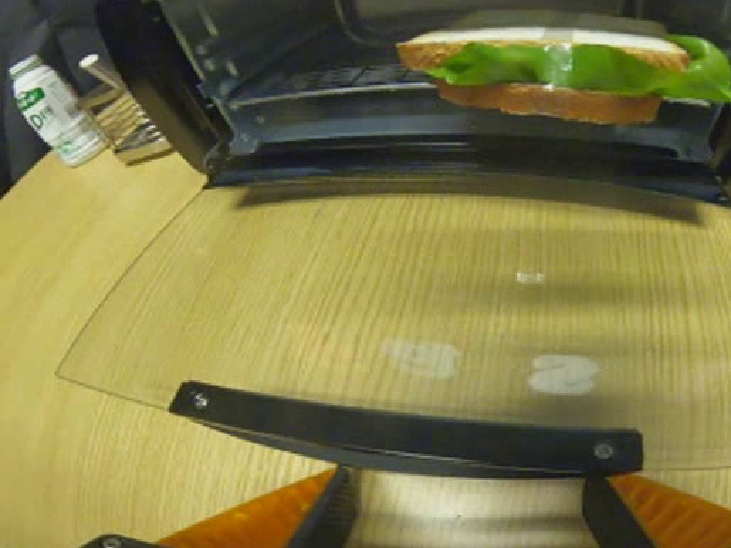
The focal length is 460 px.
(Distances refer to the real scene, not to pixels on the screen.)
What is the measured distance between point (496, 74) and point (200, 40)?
0.189 meters

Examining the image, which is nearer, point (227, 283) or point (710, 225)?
point (710, 225)

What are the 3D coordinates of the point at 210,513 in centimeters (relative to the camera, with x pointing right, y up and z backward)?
(-7.7, -11.9, -17.7)

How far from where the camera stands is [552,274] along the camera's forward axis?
0.213 metres

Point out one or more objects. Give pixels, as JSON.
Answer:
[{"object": "small bottle", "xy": [53, 112]}]

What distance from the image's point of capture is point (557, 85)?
0.476ft

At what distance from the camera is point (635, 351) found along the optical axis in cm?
17.5

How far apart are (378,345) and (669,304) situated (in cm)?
14.1

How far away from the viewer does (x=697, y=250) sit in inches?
7.69

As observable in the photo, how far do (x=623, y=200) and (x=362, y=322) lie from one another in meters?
0.162

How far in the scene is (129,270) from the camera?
0.321 meters

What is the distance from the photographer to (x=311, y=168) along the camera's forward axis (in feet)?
0.888

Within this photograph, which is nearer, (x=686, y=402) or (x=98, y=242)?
(x=686, y=402)

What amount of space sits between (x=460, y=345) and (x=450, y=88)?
127mm

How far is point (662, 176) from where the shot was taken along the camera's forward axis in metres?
0.194

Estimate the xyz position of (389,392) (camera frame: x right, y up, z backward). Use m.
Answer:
(0.009, -0.059, -0.196)

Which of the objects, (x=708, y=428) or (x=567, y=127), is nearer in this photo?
(x=708, y=428)

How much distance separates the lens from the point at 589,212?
231 mm
